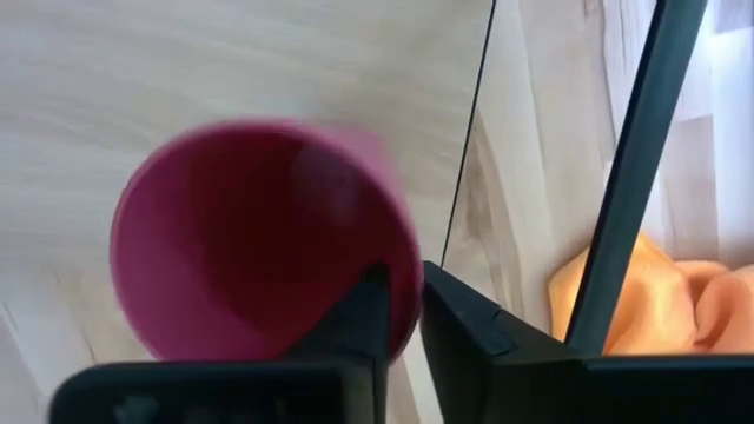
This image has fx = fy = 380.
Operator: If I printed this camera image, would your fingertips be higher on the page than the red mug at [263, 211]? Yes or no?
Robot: no
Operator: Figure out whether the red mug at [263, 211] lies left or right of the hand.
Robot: left
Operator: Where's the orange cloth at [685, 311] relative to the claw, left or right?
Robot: right
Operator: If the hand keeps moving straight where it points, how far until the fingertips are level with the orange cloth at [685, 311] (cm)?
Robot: roughly 13.9 centimetres
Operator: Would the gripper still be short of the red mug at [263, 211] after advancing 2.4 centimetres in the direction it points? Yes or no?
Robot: yes
